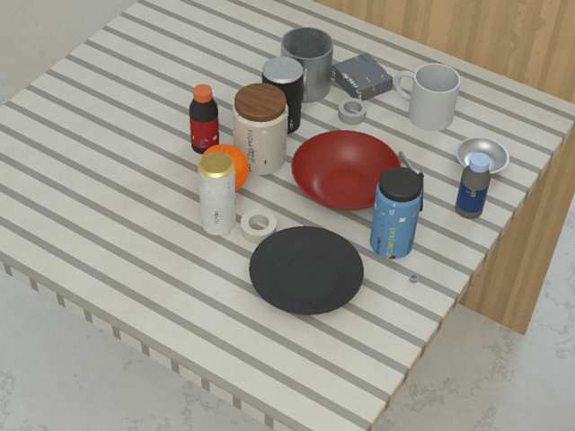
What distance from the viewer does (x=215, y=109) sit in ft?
5.168

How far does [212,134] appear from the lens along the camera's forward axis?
1602 mm

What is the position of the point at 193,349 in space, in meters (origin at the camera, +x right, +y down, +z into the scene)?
(-0.130, 0.186, 1.367)

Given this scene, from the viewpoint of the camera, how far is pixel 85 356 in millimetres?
2345

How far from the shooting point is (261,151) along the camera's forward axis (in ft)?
5.098

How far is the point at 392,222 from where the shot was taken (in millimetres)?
1420

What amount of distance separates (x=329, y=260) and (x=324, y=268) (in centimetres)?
1.7

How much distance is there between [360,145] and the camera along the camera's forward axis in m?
1.613

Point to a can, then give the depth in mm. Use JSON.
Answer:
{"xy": [216, 193], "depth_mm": 1436}

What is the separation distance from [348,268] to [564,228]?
1.370 meters

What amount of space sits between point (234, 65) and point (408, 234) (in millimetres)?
529

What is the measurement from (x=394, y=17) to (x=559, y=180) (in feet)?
1.572

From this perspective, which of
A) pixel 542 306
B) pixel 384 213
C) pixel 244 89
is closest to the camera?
pixel 384 213

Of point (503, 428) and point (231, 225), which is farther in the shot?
point (503, 428)

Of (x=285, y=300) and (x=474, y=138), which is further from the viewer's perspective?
(x=474, y=138)

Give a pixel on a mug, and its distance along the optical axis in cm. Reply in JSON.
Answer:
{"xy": [428, 102], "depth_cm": 163.9}

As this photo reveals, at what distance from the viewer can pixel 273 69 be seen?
5.223 feet

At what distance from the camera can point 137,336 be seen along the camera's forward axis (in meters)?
1.380

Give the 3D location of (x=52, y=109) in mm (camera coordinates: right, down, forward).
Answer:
(-404, -183, 1697)
